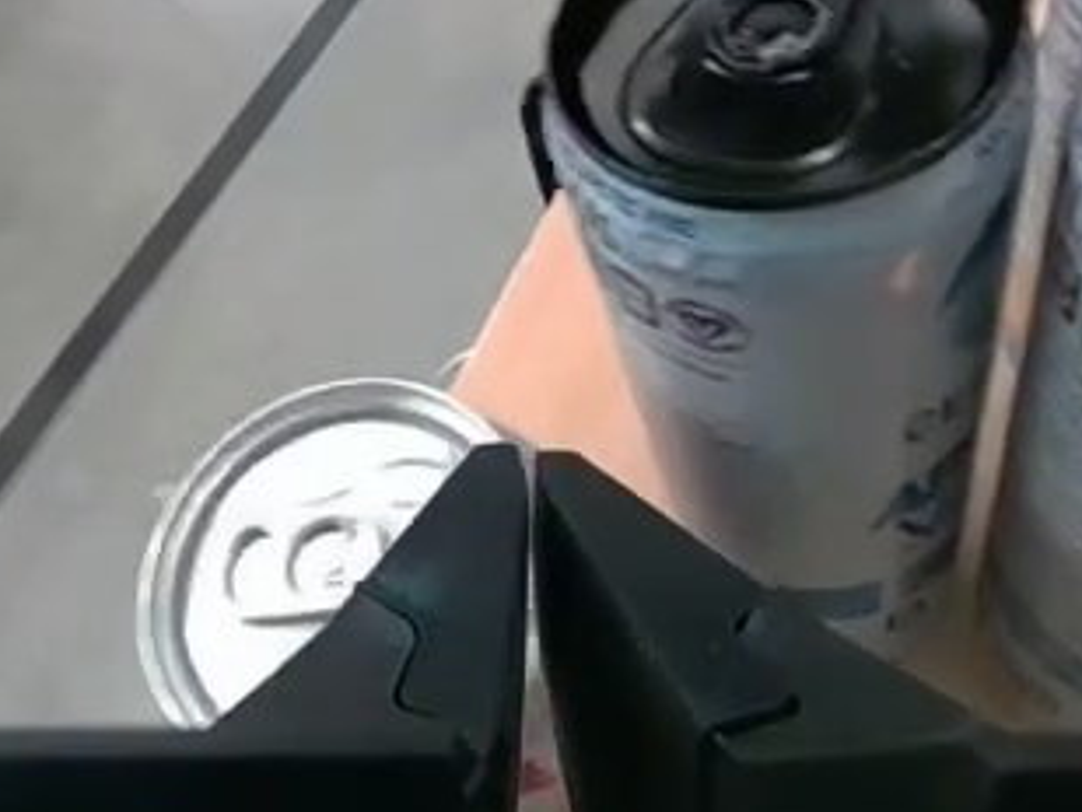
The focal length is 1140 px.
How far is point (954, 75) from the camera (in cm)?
12.1
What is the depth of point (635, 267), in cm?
13.5
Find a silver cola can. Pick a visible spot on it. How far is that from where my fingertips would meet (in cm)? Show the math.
Where the fingertips would meet: at (528, 495), depth ≈ 11.0 cm
Silver cola can: at (782, 54), depth ≈ 12.7 cm
Ahead = object depth - fingertip depth = 12.7 - 11.0 = 1.7 cm
Right of the fingertips ≈ 3.0 cm
Down from the fingertips ≈ -4.6 cm
Total distance = sqrt(ahead^2 + right^2 + down^2) = sqrt(1.7^2 + 3.0^2 + (-4.6)^2) = 5.7 cm
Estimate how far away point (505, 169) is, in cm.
167.9
